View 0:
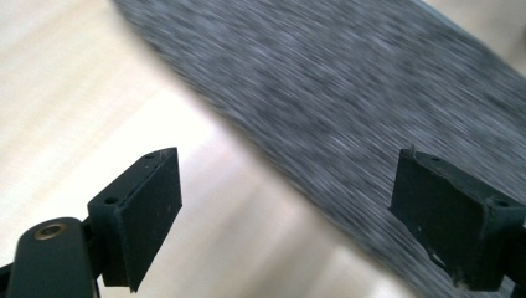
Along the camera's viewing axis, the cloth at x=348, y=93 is 154 mm out.
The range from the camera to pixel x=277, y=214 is 133 mm.
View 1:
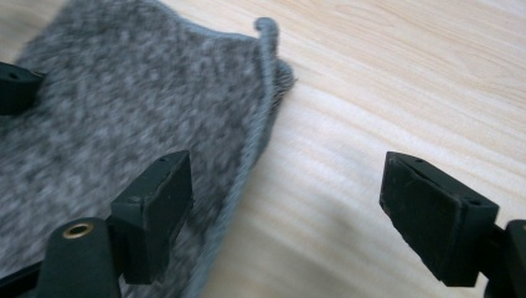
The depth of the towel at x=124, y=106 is 116 mm.
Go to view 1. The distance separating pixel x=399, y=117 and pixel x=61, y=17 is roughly 175 mm.
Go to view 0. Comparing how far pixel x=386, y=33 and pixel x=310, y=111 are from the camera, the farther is pixel x=386, y=33.
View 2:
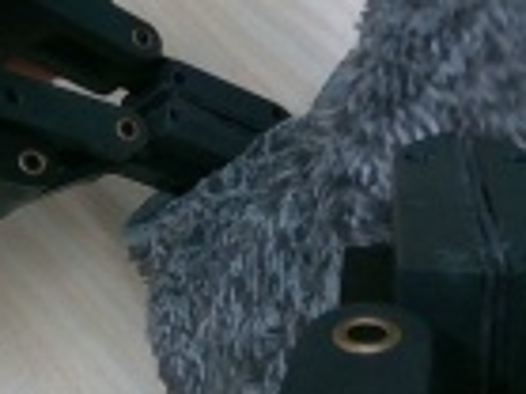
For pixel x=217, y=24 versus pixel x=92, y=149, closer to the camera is pixel x=92, y=149.
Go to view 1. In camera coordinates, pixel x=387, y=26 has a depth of 165 mm.
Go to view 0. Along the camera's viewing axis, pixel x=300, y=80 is 158 mm out.
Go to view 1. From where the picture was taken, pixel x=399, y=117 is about 140 mm away.
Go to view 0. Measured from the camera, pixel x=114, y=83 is 160 mm away.
